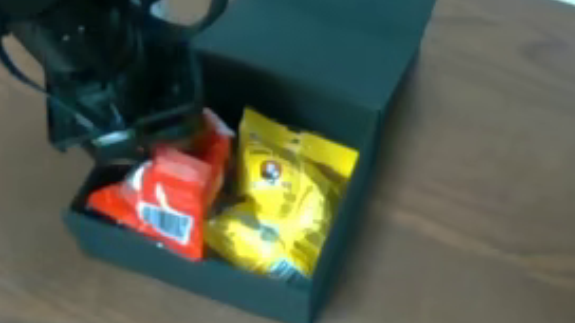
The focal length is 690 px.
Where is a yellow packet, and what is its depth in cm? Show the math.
Location: (269, 233)
Opposite edges: (238, 185), (330, 221)
Apparent span = √((330 - 238)² + (221 - 185)²) = 99 px
Physical span ≈ 8.3 cm
Distance from the camera = focal length · physical span / apparent span = 690 · 8.3 / 99 = 57.8 cm
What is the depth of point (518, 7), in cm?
76.4
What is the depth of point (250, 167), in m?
0.577
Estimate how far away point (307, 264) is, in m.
0.549
